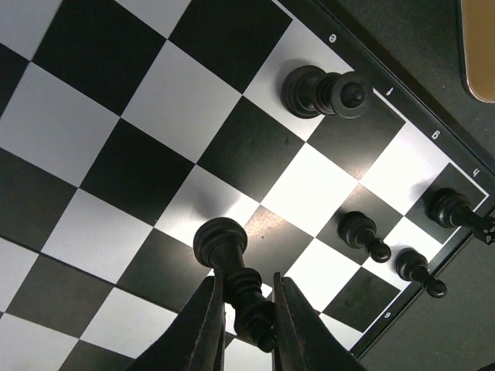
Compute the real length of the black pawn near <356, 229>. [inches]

1 inch

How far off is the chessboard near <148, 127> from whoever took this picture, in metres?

0.11 metres

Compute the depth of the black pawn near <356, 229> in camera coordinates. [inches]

5 inches

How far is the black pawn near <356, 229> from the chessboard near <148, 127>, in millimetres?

96 millimetres

